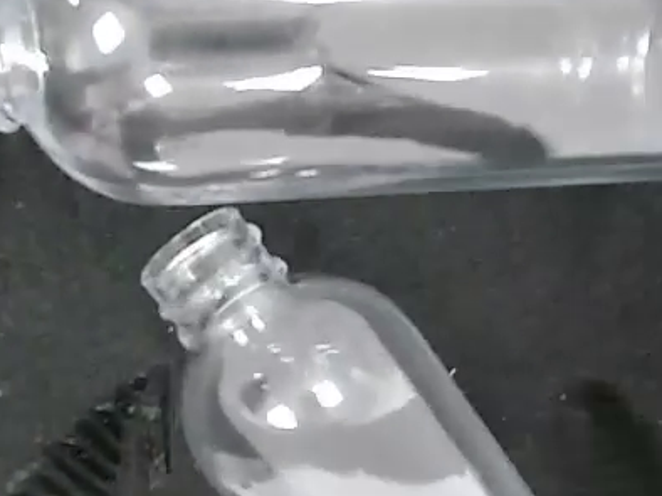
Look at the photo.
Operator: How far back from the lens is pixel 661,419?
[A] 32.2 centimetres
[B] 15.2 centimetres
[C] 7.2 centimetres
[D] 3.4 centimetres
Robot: B
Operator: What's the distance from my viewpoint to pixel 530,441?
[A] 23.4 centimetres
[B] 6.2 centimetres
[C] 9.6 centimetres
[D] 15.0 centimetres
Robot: D
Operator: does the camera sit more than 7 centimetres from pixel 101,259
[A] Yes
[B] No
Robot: A
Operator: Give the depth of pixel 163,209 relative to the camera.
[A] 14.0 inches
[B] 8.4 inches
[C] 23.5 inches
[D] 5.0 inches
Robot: D
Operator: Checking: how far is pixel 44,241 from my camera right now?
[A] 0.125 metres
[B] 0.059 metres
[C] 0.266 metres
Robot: A
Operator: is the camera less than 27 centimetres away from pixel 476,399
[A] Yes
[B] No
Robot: A
